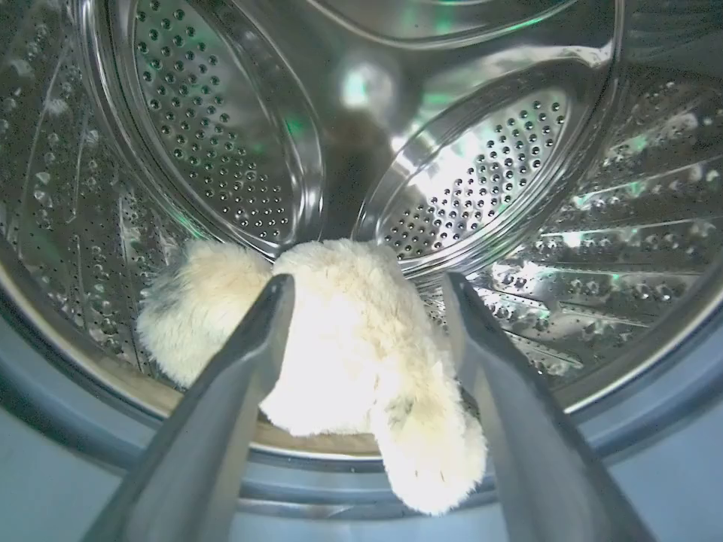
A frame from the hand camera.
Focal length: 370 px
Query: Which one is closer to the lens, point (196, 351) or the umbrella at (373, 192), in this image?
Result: not visible
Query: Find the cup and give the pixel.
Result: cup not visible
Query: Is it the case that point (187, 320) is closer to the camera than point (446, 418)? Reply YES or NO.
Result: NO
